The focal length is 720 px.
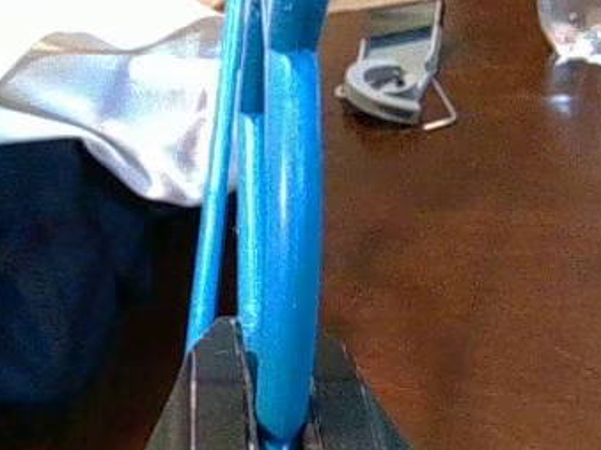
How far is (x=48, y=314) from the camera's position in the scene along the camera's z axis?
0.23m

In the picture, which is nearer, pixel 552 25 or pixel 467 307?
pixel 467 307

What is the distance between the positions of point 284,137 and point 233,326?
32 mm

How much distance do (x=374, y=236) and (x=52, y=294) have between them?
0.513 feet

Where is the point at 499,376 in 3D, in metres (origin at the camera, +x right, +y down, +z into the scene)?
(0.067, 0.052, 0.253)

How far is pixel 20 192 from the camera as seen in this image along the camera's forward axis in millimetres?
217

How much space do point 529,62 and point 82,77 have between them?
298 millimetres

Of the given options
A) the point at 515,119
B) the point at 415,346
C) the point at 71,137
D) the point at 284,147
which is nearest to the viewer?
the point at 284,147

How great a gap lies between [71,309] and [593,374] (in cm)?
17.3

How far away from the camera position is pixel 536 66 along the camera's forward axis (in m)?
0.43

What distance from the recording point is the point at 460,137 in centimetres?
39.0

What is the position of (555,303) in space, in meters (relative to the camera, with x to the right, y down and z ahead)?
(0.092, 0.029, 0.276)

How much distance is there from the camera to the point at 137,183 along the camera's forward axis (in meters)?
0.24

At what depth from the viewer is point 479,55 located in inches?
18.12

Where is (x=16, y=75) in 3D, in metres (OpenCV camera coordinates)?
(-0.086, -0.046, 0.212)

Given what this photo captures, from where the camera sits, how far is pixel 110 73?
22.9 centimetres

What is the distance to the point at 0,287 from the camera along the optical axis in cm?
22.1

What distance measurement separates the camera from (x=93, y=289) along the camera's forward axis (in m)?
0.24

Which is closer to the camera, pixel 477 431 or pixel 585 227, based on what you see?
pixel 477 431

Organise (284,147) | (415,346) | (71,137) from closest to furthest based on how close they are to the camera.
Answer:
(284,147)
(71,137)
(415,346)

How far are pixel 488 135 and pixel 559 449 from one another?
0.641 ft

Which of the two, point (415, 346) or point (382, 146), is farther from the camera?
point (382, 146)

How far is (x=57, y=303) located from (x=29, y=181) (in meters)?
0.04
